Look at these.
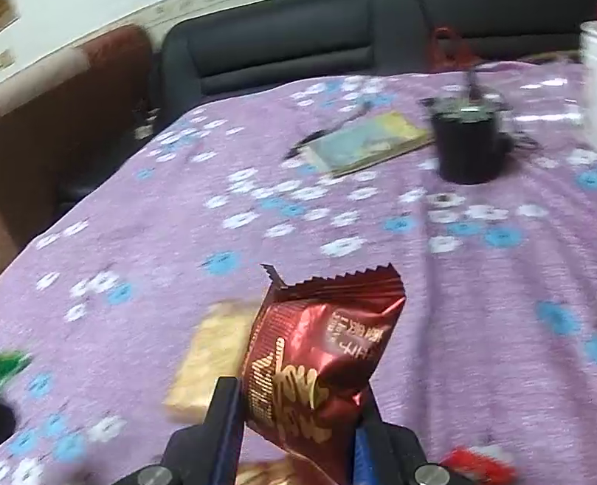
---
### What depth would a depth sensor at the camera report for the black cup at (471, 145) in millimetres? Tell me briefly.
That's 320 millimeters.

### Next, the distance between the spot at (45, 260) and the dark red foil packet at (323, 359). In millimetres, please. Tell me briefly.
That's roughly 390 millimeters.

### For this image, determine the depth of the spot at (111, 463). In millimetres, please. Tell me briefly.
The camera is 205 millimeters from the spot at (111, 463).

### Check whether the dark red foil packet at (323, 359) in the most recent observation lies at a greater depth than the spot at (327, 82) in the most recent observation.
no

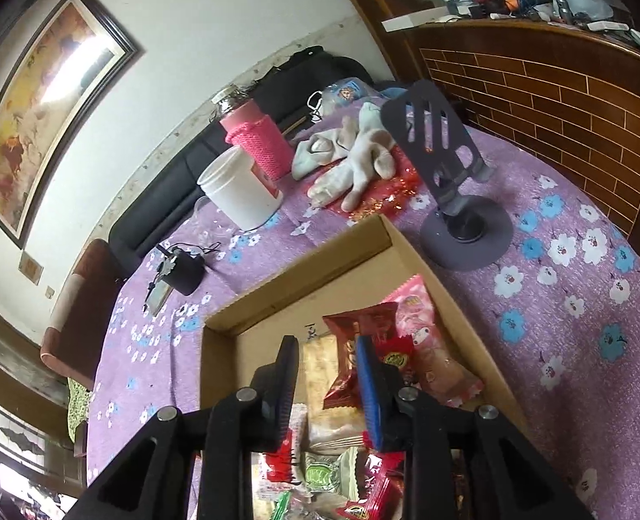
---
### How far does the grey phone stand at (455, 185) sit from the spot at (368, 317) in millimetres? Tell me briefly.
Roughly 108 millimeters in a straight line.

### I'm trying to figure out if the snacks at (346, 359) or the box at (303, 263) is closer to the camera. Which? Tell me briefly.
The snacks.

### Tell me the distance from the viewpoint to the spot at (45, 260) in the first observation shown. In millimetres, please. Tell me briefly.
396 millimeters, roughly.

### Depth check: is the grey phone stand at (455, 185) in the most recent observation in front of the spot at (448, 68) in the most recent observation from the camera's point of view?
yes

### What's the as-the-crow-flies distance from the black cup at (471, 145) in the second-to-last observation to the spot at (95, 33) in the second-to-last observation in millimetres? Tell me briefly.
~2043 millimeters

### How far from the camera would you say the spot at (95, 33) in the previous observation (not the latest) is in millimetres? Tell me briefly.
Around 1805 millimeters.

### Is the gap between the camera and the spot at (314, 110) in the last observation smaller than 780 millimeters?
no

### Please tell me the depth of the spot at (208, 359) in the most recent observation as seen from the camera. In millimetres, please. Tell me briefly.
Maybe 227 millimeters.

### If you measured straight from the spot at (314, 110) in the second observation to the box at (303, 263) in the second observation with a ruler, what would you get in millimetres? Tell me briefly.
Roughly 1199 millimeters.

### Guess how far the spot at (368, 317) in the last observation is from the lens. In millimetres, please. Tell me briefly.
170 millimeters or so.

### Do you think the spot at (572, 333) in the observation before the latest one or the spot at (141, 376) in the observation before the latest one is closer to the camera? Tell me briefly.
Should be the spot at (572, 333) in the observation before the latest one.

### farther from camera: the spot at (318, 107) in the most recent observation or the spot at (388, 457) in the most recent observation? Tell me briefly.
The spot at (318, 107) in the most recent observation is farther.

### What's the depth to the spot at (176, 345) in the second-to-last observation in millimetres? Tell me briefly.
The depth is 270 millimeters.

